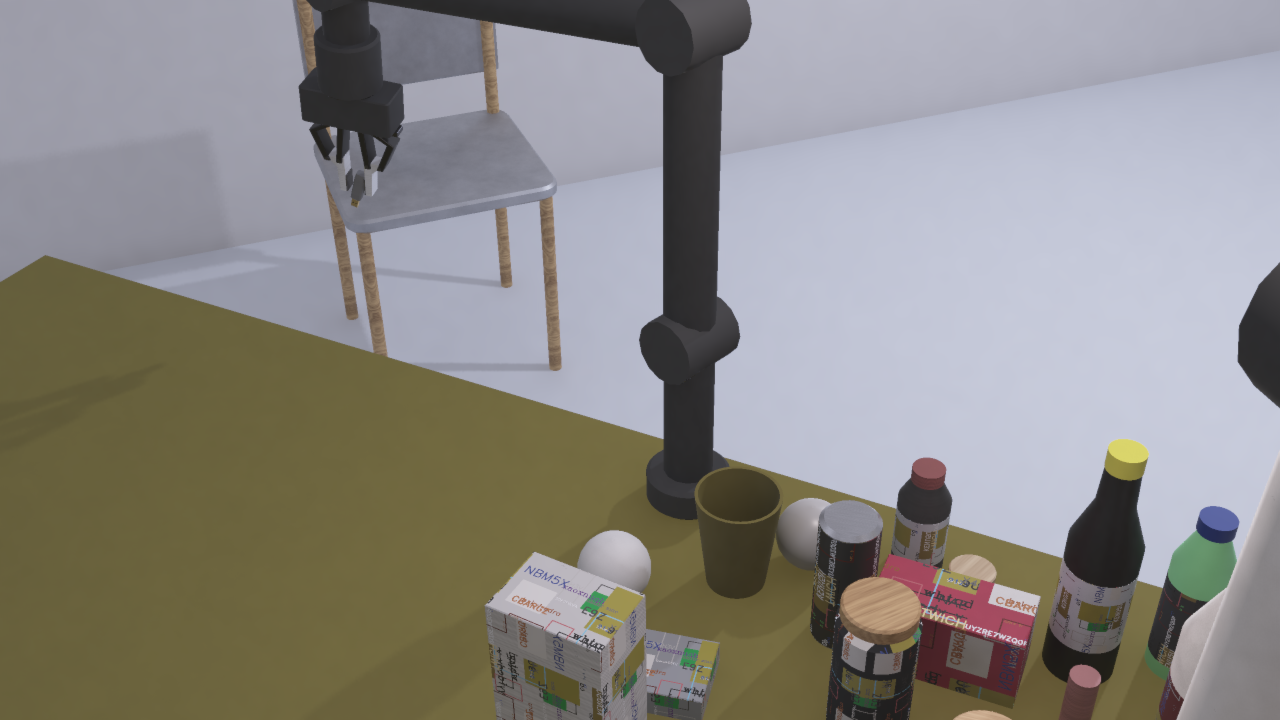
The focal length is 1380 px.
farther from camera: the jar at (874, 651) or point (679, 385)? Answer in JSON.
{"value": "point (679, 385)"}

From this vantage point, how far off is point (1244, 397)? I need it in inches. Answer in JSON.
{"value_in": 116.4}

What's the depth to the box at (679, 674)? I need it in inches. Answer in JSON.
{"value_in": 45.2}

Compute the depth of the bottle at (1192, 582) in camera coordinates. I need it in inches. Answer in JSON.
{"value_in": 43.6}

